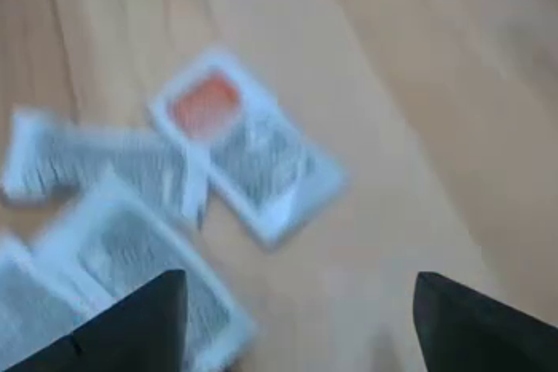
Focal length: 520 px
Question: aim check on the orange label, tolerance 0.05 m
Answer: Yes

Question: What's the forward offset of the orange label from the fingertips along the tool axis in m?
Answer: 0.069 m

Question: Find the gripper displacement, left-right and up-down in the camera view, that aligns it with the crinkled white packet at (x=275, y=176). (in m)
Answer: 0.004 m left, 0.010 m up

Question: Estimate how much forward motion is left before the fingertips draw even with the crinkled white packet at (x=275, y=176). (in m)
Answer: 0.048 m

